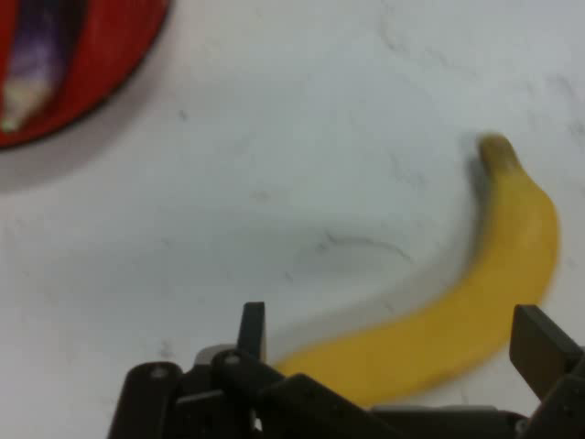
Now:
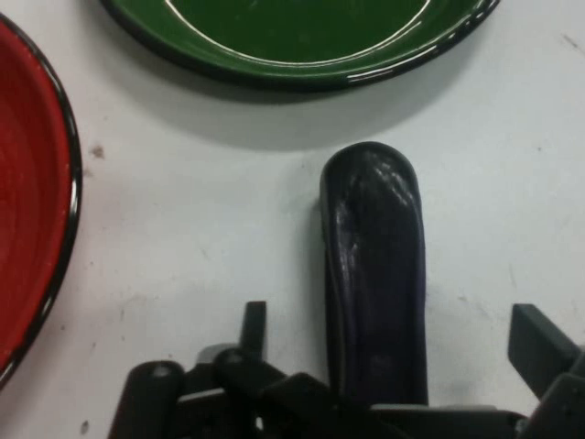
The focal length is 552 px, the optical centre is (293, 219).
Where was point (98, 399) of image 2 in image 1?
[191, 100]
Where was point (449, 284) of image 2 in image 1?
[427, 44]
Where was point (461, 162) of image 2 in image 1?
out of view
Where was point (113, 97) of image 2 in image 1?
out of view
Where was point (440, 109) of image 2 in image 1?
out of view
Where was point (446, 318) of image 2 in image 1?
[420, 66]
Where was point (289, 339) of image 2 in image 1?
[312, 73]
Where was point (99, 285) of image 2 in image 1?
[193, 33]
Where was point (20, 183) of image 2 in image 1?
out of view
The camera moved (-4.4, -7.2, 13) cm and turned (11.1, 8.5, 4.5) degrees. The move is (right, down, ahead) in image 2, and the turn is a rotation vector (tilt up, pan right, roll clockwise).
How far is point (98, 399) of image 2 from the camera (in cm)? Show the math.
In image 1: (191, 100)
Lens distortion: small
With the camera's turn undone = (191, 100) rotated by (-11.1, -8.5, -4.5) degrees = (101, 218)
Parallax in y = 218 - 399 = -181 px
Pixels from centre = 218 - 219 = -1 px
Depth = (focal length · move down - pixels from centre · move ahead) / parallax = (552 · (-7.2) - (-1) · 13) / (-181) = (-3974.4 - (-13)) / (-181) = -3961.4 / (-181) = 21.9 cm
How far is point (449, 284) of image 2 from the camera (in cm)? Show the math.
In image 1: (427, 44)
Lens distortion: small
With the camera's turn undone = (427, 44) rotated by (-11.1, -8.5, -4.5) degrees = (330, 153)
Parallax in y = 153 - 284 = -131 px
Pixels from centre = 153 - 219 = -66 px
Depth = (focal length · move down - pixels from centre · move ahead) / parallax = (552 · (-7.2) - (-66) · 13) / (-131) = (-3974.4 - (-858)) / (-131) = -3116.4 / (-131) = 23.8 cm
